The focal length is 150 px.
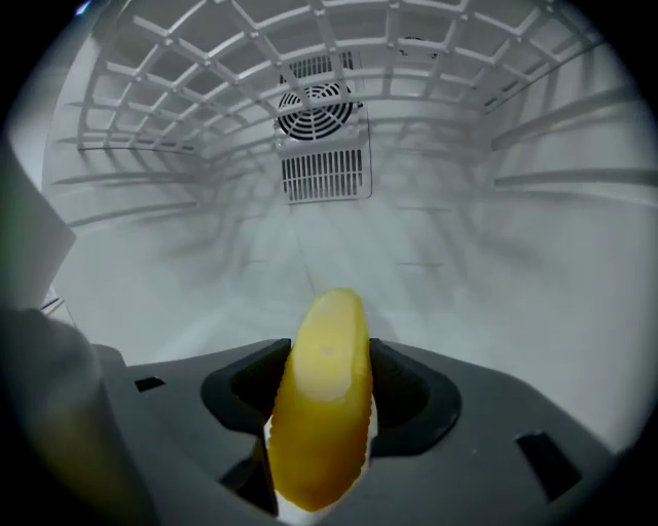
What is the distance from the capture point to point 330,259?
0.175 metres

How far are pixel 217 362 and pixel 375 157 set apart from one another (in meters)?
0.193

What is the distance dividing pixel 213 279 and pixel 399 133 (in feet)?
0.973

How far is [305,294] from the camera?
0.642ft

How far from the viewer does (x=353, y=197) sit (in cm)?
14.9

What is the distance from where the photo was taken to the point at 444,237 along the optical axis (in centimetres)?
14.0

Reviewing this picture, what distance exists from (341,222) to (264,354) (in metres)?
0.136

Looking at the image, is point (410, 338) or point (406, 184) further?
point (410, 338)

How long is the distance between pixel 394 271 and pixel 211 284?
24.9 cm

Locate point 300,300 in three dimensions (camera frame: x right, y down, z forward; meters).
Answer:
(-0.038, 0.050, 0.200)

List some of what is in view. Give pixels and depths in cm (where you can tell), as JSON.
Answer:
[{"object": "wire shelf", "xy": [307, 62]}, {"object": "yellow corn", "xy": [323, 402]}, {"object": "fan vent", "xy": [323, 143], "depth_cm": 13.3}]

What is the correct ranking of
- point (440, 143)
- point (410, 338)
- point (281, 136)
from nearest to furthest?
point (440, 143) < point (281, 136) < point (410, 338)

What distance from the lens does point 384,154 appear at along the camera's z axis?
0.129m

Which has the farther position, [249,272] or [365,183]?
[249,272]

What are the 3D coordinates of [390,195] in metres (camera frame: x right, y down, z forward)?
(0.060, -0.067, 0.141)

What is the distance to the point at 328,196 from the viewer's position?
0.154 m

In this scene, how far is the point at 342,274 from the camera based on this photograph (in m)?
0.178

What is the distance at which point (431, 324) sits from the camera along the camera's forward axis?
0.164 m
